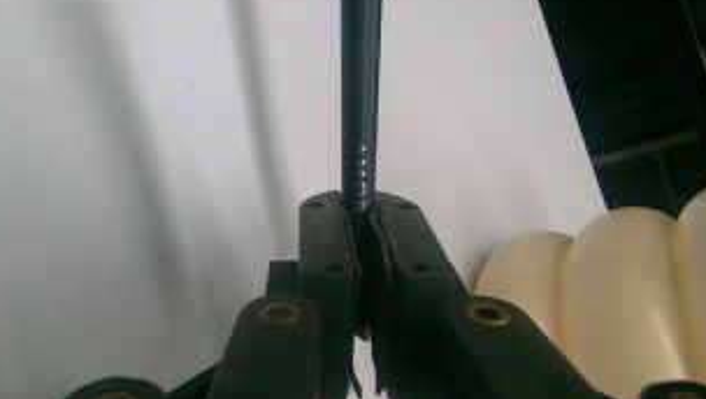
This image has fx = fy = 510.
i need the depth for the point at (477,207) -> 22.1 centimeters.
